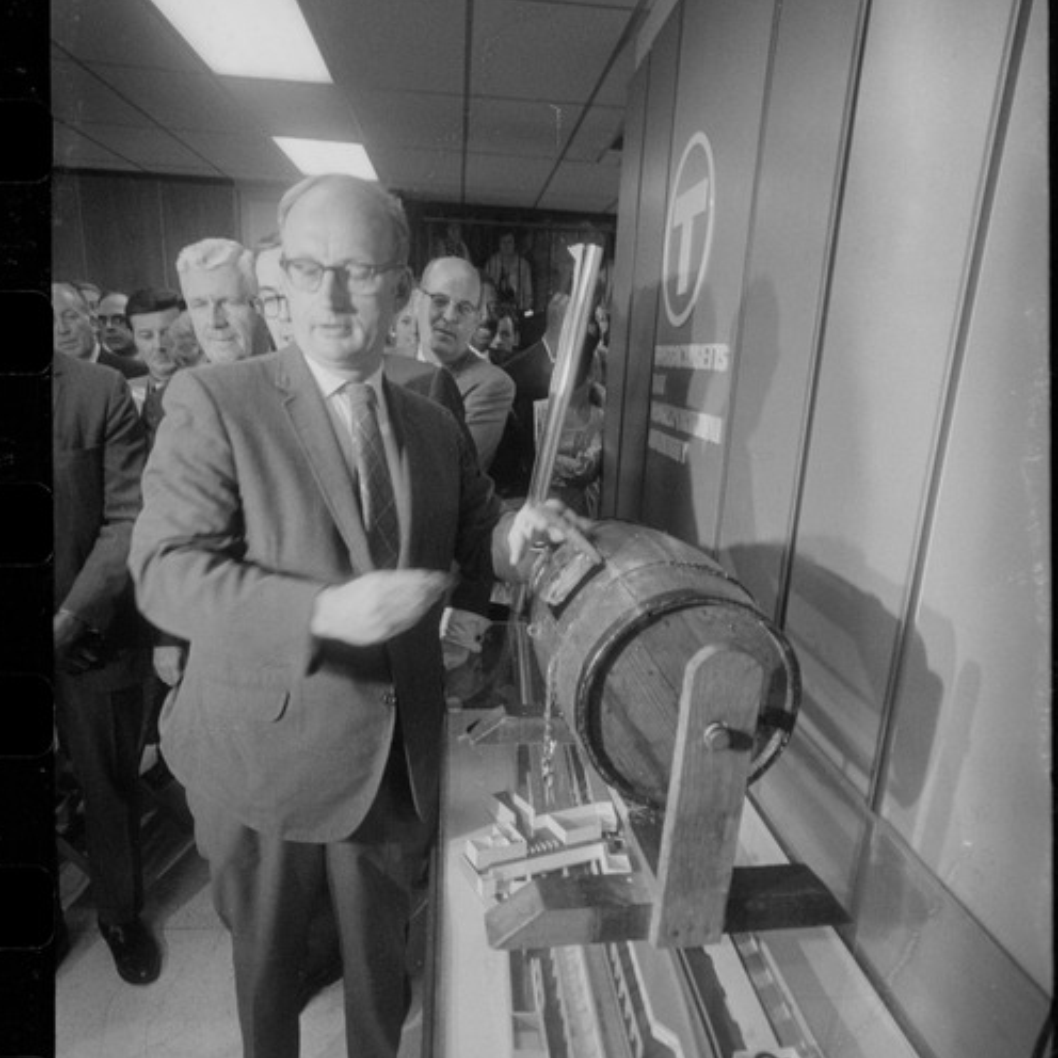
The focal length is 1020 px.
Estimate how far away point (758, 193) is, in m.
1.58
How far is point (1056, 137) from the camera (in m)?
1.39
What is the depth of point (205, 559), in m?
1.42
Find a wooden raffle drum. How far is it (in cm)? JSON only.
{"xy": [662, 743], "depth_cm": 144.6}
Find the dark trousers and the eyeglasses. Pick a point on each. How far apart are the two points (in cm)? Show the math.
Dark trousers: at (284, 935), depth ~ 153.7 cm
Eyeglasses: at (342, 274), depth ~ 142.5 cm
Gap across the image ~ 96.9 cm
Depth gap = 153.7 - 142.5 = 11.2 cm
Distance = sqrt(gap across the image**2 + depth gap**2) = sqrt(96.9**2 + 11.2**2) = 97.5 cm
